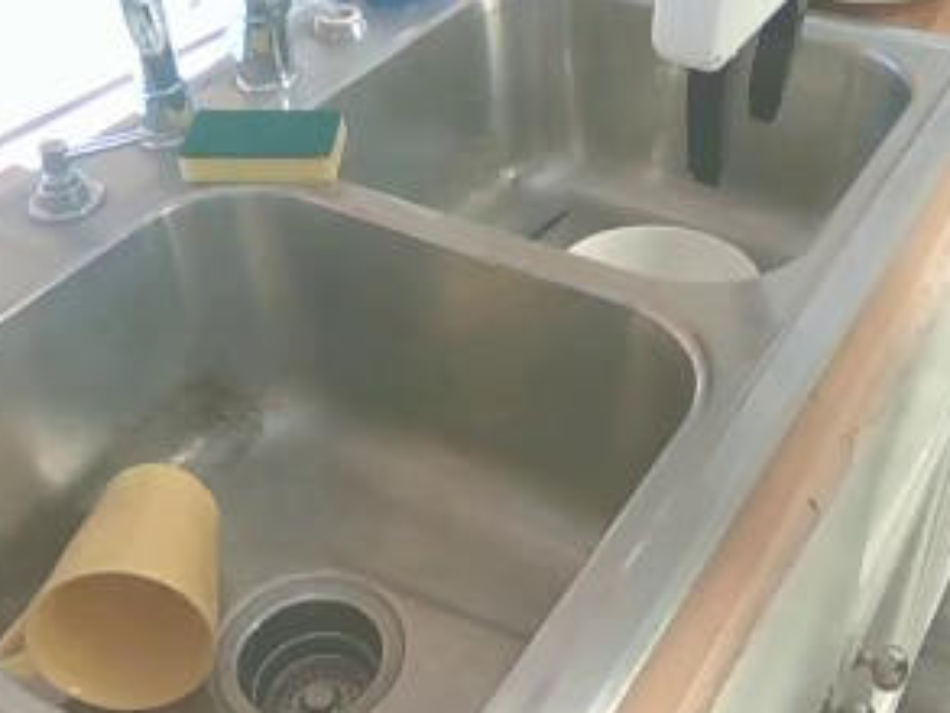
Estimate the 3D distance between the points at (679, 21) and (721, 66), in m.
0.054
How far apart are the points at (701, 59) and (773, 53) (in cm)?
15.2
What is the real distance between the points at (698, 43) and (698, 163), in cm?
11.6
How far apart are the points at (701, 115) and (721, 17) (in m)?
0.091
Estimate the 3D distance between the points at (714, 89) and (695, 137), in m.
0.040
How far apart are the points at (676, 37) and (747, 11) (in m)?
0.045
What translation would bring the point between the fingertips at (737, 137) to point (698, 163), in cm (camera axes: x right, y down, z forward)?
-2.9, 1.7, -3.6
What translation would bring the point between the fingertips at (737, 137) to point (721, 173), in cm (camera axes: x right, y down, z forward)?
-1.7, 2.2, -4.1
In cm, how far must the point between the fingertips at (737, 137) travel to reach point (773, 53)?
5.6
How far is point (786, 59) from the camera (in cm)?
75.8
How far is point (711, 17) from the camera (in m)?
0.609
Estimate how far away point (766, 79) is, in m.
0.772
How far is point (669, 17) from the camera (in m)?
0.621
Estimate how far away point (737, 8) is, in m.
0.628
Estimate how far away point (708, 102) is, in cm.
68.5
